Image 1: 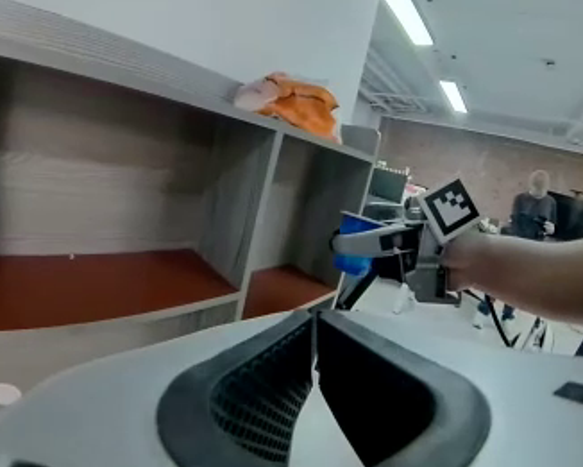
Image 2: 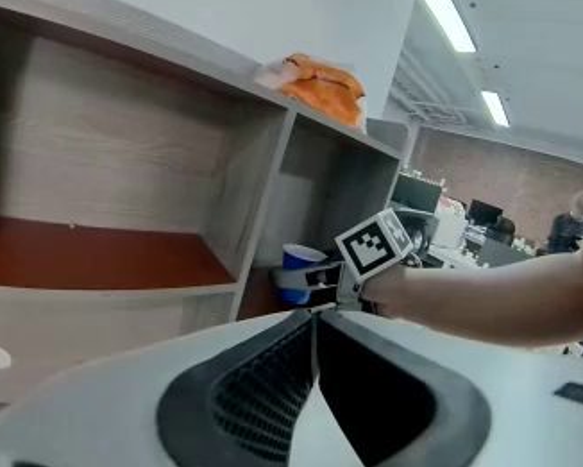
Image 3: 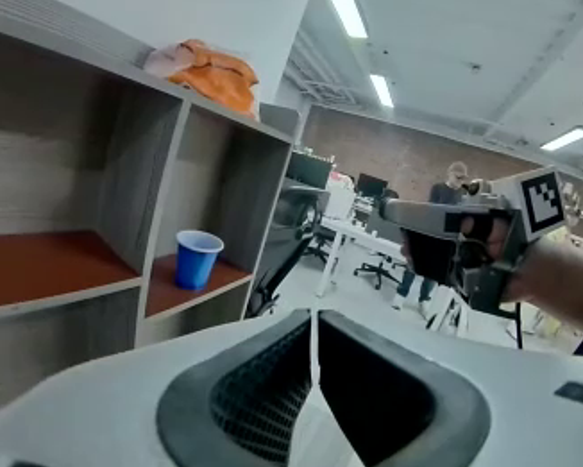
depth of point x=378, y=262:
153.1 in
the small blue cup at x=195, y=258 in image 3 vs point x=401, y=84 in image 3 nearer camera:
the small blue cup at x=195, y=258 in image 3
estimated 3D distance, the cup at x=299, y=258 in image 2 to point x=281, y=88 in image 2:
9.7 in
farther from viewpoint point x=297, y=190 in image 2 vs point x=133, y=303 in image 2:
point x=297, y=190 in image 2
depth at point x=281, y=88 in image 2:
11.4 in
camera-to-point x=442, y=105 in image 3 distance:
148.4 in
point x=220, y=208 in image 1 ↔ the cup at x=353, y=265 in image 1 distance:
7.6 in
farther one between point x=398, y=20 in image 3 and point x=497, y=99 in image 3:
point x=497, y=99 in image 3
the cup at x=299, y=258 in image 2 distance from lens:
16.3 in
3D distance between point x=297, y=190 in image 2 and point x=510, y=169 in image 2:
192.1 in
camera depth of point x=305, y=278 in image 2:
14.8 in
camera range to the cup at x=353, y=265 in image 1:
14.1 in
